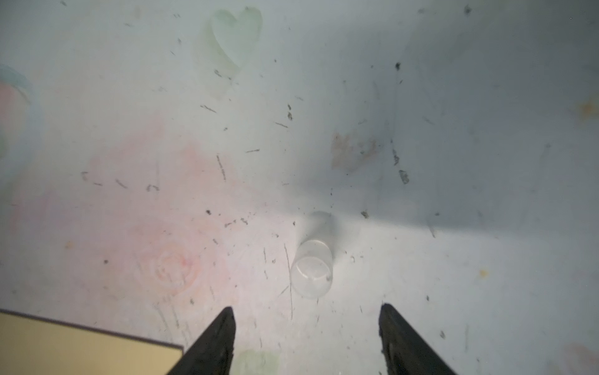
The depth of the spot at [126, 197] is 6.1 inches.
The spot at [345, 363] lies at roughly 5.9 inches from the camera.
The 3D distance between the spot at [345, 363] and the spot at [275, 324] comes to 2.2 inches.
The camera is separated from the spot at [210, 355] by 2.7 inches.
